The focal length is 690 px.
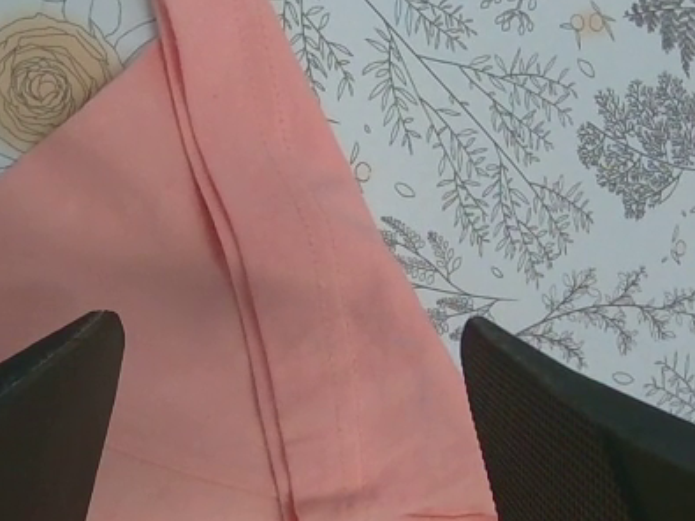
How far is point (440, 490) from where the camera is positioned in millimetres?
243

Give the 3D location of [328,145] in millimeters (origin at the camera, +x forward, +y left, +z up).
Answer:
(210, 6, 35)

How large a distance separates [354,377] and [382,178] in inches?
2.55

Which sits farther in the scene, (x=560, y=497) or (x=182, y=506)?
(x=182, y=506)

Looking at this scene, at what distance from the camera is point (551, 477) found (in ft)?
0.32

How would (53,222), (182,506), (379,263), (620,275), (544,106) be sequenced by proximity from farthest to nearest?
(620,275)
(544,106)
(379,263)
(182,506)
(53,222)

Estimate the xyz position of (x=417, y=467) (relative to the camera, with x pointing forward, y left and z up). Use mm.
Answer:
(236, -23, -70)

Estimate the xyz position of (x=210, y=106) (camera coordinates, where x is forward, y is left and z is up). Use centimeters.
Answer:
(19.3, 3.9, 4.4)

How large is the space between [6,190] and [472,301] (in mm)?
154

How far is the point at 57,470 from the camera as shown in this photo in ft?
0.35

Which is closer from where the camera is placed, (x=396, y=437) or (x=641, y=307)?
(x=396, y=437)

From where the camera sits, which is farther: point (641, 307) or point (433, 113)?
point (641, 307)

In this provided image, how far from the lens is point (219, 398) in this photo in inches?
8.12

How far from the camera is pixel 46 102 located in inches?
7.04

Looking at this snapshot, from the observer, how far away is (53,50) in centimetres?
17.9

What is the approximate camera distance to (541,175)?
254 mm

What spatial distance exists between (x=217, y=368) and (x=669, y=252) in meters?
0.19

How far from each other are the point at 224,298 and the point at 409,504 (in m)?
0.10

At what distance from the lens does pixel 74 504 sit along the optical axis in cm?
11.8

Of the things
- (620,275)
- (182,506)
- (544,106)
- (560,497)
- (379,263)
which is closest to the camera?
(560,497)

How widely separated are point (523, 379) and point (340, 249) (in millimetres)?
114

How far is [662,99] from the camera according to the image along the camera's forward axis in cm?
27.7

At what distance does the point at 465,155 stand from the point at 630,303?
9.6 cm
